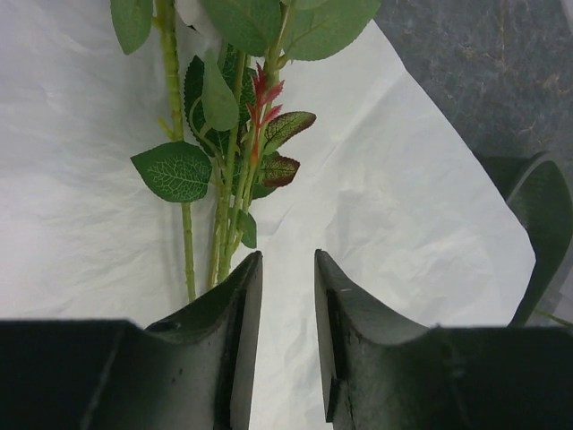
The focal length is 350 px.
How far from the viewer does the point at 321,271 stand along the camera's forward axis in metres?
0.118

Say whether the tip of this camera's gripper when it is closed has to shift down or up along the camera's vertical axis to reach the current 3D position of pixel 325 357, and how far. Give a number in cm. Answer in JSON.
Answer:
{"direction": "down", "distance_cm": 2.2}

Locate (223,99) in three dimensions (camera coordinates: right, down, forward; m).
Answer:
(-0.029, -0.049, 0.148)

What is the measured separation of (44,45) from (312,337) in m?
0.275

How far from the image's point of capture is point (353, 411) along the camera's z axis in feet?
0.224

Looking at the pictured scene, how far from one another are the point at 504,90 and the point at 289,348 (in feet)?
1.130

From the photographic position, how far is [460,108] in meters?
0.338

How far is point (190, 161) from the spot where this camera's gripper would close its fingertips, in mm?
74

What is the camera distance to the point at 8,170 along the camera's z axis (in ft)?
0.526

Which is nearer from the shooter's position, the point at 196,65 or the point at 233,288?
the point at 233,288

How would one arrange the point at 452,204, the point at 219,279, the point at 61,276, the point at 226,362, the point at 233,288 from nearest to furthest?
the point at 226,362
the point at 233,288
the point at 61,276
the point at 219,279
the point at 452,204

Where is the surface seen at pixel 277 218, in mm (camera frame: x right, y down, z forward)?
(-10, 1, 255)

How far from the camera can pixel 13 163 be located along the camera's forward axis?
0.527ft

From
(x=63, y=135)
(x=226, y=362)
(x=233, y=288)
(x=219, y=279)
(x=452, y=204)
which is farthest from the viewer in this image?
(x=452, y=204)

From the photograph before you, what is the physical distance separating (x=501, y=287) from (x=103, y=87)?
36.5 cm

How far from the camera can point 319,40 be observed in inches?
5.79

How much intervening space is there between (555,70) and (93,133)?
50.3cm

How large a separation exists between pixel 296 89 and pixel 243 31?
3.45 inches

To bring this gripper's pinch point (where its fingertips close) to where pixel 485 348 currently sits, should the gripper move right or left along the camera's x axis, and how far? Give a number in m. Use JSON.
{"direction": "right", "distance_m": 0.020}

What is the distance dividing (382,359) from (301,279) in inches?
9.58

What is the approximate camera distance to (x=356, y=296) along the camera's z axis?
0.315 ft

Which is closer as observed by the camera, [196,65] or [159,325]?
[159,325]

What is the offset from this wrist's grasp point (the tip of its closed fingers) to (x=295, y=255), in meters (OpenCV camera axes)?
(0.005, 0.012, 0.126)

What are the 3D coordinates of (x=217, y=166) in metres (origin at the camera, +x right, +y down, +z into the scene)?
(-0.043, -0.029, 0.204)

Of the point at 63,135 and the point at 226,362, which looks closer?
the point at 226,362

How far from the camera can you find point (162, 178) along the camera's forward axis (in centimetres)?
17.2

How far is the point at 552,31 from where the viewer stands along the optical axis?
38.6 centimetres
